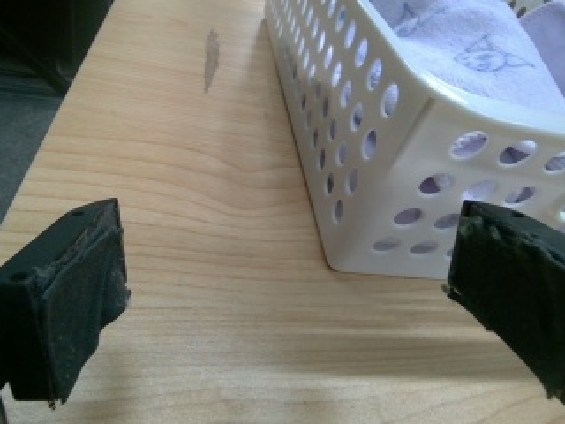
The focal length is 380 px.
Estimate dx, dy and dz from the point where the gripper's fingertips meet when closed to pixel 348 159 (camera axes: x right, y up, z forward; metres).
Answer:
(0.024, 0.026, 0.025)

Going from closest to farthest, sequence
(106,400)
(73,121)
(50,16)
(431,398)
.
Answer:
(106,400) < (431,398) < (73,121) < (50,16)

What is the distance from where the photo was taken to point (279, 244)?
15.7 cm

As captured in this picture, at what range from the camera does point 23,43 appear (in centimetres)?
105.9

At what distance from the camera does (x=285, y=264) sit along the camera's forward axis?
0.15 metres

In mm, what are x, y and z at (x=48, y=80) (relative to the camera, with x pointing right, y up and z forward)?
(-723, 408, 1119)

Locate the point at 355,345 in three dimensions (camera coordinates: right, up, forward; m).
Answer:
(0.025, -0.046, 0.134)

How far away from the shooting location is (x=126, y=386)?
4.10 inches

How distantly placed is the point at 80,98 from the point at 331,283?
6.03 inches

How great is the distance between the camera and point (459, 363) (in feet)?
0.46

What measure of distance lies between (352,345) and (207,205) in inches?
3.08

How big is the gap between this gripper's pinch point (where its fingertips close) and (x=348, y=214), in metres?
0.03

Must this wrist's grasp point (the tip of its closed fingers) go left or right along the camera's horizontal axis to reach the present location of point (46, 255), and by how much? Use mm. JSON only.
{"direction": "left", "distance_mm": 41}

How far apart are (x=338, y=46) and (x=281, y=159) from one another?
61mm

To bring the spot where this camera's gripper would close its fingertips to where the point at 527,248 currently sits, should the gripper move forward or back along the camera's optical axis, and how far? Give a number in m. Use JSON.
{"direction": "back", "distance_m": 0.036}

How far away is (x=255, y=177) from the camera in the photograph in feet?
0.59

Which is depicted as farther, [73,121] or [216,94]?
[216,94]

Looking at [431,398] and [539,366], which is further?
[431,398]

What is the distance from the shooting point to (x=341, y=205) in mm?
145

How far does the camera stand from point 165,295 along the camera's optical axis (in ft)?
0.41

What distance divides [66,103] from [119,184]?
0.06m

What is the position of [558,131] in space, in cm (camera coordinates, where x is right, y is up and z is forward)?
(6.4, 1.9, 9.5)

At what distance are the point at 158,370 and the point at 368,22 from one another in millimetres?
124

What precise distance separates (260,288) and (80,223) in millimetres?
77

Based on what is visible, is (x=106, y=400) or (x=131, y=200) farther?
(x=131, y=200)

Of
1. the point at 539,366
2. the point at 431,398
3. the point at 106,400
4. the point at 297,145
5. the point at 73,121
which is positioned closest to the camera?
the point at 539,366

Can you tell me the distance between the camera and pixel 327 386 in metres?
0.12
